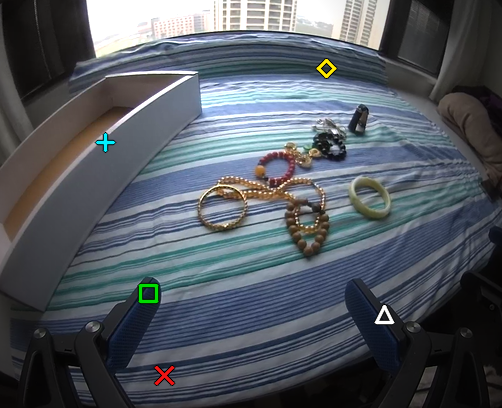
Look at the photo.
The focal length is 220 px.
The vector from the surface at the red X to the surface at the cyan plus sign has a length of 29 centimeters.
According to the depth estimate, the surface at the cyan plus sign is 24 centimeters from the camera.
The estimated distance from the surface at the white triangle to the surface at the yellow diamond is 84 centimeters.
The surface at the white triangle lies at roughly 7 centimeters from the camera.
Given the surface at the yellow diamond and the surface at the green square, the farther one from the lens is the surface at the yellow diamond.
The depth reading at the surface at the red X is 16 centimeters.
